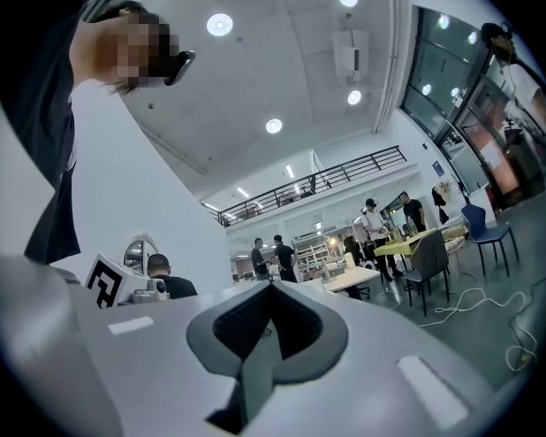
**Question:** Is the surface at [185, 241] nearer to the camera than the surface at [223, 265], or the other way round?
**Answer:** The surface at [185, 241]

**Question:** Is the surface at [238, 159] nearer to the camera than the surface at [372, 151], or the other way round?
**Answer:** The surface at [372, 151]

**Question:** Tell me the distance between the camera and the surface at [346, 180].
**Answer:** 407 cm

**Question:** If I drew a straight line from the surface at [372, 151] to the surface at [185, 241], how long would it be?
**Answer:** 608 cm

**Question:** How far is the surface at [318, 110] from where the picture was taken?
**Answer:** 408 cm

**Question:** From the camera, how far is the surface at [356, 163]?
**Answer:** 408 cm

